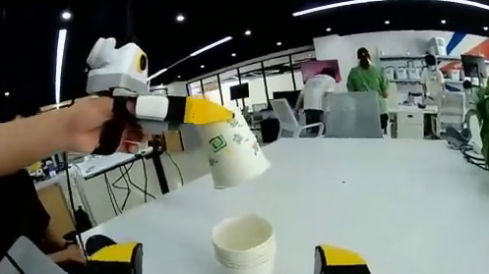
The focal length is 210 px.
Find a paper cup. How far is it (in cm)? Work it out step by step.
Position in the image: (237, 160)
Edges: (221, 122), (244, 181)
Span in the image = √((244 - 221)² + (181 - 122)²) = 63 px
True span ≈ 6.7 cm
Distance = focal length · true span / span in the image = 210 · 6.7 / 63 = 22.3 cm
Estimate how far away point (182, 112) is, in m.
0.199
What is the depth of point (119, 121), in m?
0.227
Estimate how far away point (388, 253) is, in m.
0.226
